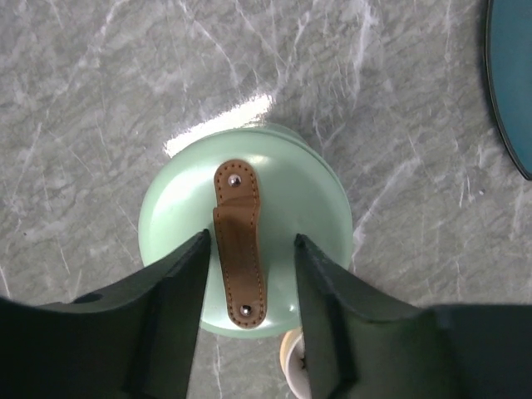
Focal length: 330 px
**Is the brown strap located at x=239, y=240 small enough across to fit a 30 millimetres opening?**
Yes.

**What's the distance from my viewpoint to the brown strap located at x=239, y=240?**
14.2 centimetres.

